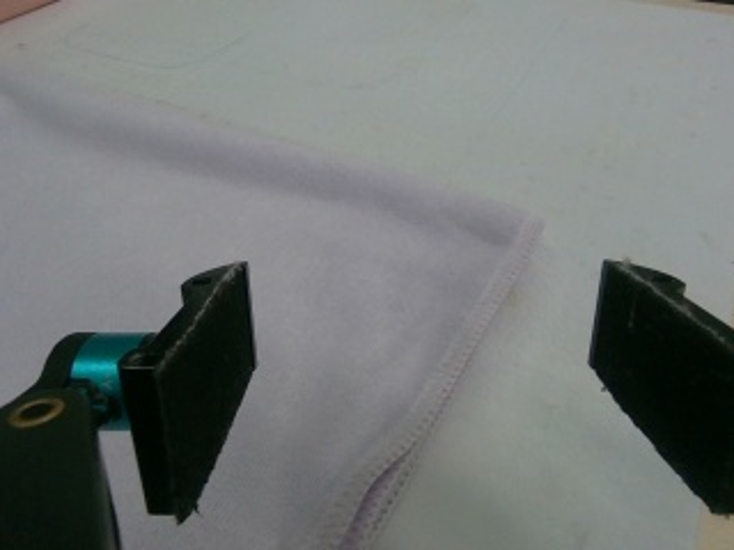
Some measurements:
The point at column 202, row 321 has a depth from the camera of 0.080 meters.
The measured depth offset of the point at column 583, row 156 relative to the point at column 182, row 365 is 0.168 meters.
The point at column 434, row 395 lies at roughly 0.161 meters from the camera.
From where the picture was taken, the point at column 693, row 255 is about 0.194 meters away.
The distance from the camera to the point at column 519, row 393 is 0.159 meters.
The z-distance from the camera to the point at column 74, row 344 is 0.078 meters.
